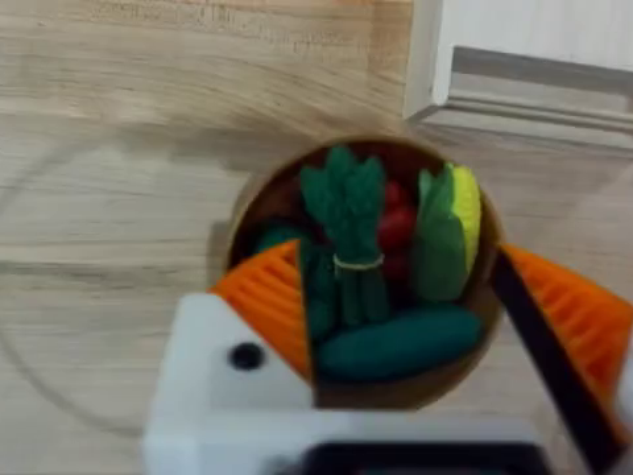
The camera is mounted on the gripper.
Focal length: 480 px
Could you tell me how far apart pixel (x=360, y=268) and pixel (x=458, y=355) really are in centimeters? Return JSON.
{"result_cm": 6.6}
Could you tell me how far apart pixel (x=348, y=118) and pixel (x=462, y=139) really are in centimeters? Return JSON.
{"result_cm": 8.1}
Could you tell me how far apart pixel (x=607, y=176) and pixel (x=127, y=48) really are in centimeters? Return JSON.
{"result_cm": 34.2}
Guess how far pixel (x=272, y=61) is from the lens. Give it in centimeters. Return JSON.
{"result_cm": 31.5}
What's the depth to pixel (x=348, y=118) in centimeters? Return JSON.
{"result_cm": 32.5}
From where this photo was taken, how far away is pixel (x=127, y=48) in centimeters? Return JSON.
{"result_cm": 29.9}
Check which of pixel (x=607, y=176) and pixel (x=360, y=268) is farther from the camera. Return JSON.
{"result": "pixel (x=607, y=176)"}
Which lies at a shorter distance from the camera: pixel (x=458, y=355) or pixel (x=462, y=139)? Return JSON.
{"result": "pixel (x=458, y=355)"}
